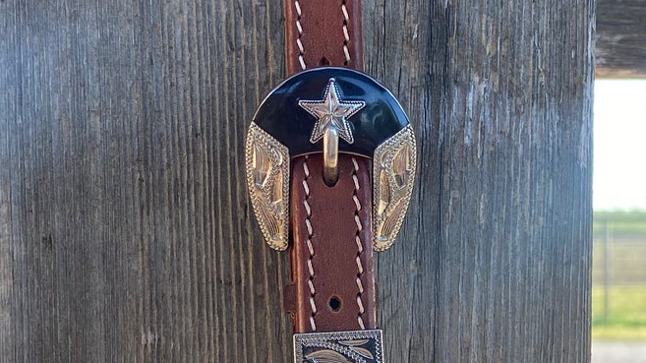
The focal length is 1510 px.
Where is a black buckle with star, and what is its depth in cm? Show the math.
Location: (329, 136)
Opposite edges: (246, 147), (415, 145)
Span in the image = √((415 - 246)² + (147 - 145)²) = 169 px
True span ≈ 4.0 cm
Distance = focal length · true span / span in the image = 1510 · 4.0 / 169 = 35.7 cm
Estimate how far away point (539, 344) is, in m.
0.393
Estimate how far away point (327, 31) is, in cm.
36.5
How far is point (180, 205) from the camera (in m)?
0.376
